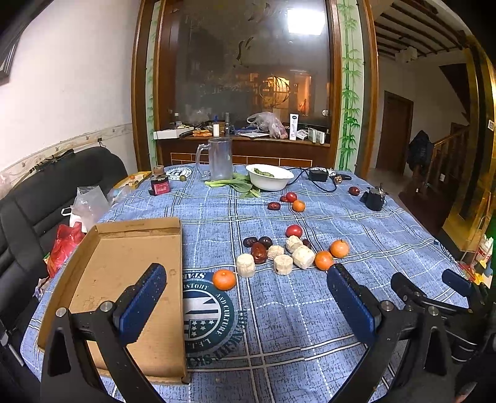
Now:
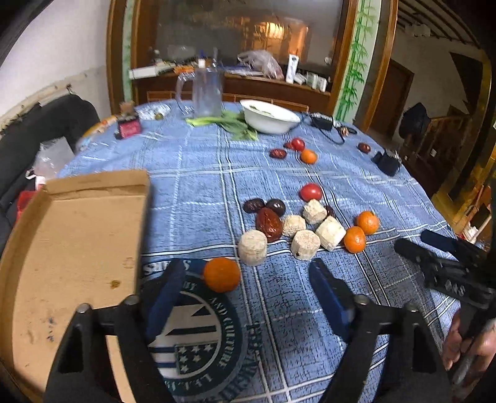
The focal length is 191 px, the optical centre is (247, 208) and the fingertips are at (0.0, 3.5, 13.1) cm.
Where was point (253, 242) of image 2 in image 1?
[244, 259]
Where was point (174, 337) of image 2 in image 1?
[189, 315]
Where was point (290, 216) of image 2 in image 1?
[272, 246]
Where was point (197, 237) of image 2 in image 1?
[211, 260]
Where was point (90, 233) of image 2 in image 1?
[137, 257]
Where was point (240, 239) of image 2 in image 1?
[237, 259]
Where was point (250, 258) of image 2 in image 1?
[243, 270]
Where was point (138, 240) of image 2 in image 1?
[174, 262]
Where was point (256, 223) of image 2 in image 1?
[251, 252]
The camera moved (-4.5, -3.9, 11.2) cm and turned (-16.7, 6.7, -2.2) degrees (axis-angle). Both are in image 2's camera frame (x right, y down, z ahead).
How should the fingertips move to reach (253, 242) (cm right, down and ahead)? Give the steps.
Same point in image 1: (244, 259)
Lens distortion: small
Corrected for the turn = (244, 259) rotated by (16.7, -6.7, 2.2) degrees = (221, 202)
Parallax in y = 202 - 242 = -40 px
Pixels from centre = 202 - 208 = -6 px
Depth = (focal length * move down - pixels from centre * move ahead) / parallax = (191 * (-3.9) - (-6) * 11.2) / (-40) = (-744.9 - (-67.2)) / (-40) = -677.7 / (-40) = 16.9 cm
Right of the camera = (x - centre x) * depth / focal length = (253 - 247) * 16.9 / 191 = 0.5 cm
Down from the camera = (y - centre y) * depth / focal length = (242 - 208) * 16.9 / 191 = 3.0 cm
From the fingertips = (right, down, depth) - fingertips = (0.5, 3.0, 16.9) - (0.0, 3.5, 13.1) = (0.5, -0.5, 3.8) cm
Between the fingers? no
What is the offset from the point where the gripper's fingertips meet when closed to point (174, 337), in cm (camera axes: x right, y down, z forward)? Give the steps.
Same point in image 1: (189, 315)
Lens distortion: too large to triangulate
Depth by eye ~ 12.8 cm
Right of the camera ~ -6.3 cm
Down from the camera ~ 11.1 cm
From the fingertips = (right, down, depth) - fingertips = (-6.3, 11.1, 12.8) - (0.0, 3.5, 13.1) = (-6.3, 7.6, -0.3) cm
Between the fingers? no
